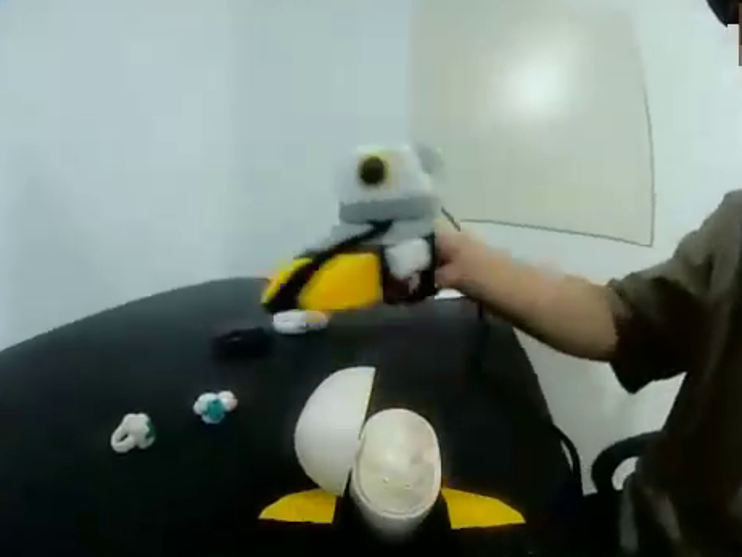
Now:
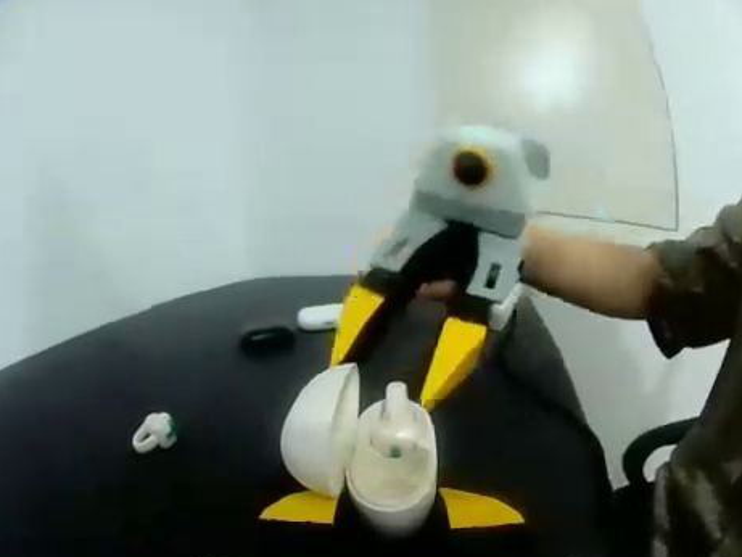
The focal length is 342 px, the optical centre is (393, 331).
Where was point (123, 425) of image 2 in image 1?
[100, 425]
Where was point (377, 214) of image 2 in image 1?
hidden
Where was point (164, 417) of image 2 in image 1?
[142, 418]
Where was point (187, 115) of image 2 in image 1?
[171, 110]
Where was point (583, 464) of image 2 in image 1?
[557, 469]
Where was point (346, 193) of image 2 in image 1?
[323, 198]
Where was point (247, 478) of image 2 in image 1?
[229, 481]
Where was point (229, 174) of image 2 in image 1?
[208, 173]
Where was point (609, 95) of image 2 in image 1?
[590, 112]
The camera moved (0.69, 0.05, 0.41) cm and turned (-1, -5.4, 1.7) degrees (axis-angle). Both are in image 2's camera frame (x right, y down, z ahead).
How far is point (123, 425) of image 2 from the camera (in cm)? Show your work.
Match in image 1: (100, 425)
Lens distortion: too large to triangulate
Estimated depth ≈ 16.2 cm
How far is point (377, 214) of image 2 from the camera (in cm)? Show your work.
Match in image 1: hidden, so can't triangulate
Estimated depth ≈ 72.8 cm
